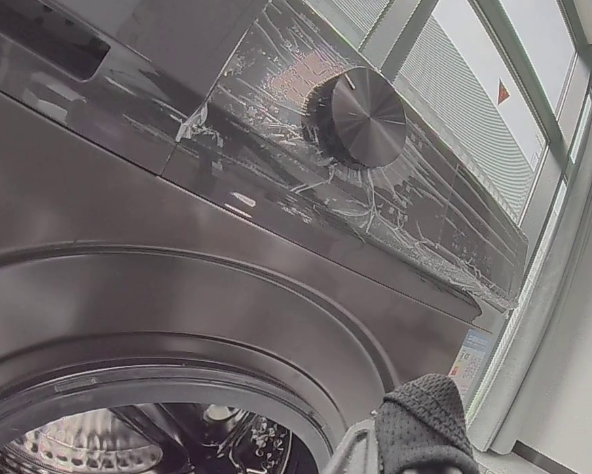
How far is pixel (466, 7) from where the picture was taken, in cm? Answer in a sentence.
From the lens, pixel (466, 7) is about 118.5 cm away.
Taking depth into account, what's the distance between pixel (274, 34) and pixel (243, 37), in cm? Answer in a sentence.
The straight-line distance between pixel (274, 34) and pixel (243, 37) is 1.8 cm.
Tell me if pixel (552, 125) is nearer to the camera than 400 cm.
yep
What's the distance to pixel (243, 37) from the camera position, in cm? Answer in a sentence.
The camera is separated from pixel (243, 37) by 15.5 cm.
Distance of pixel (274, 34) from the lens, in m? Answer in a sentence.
The range from the camera to pixel (274, 34) is 0.164 m.
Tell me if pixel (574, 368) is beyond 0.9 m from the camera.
yep
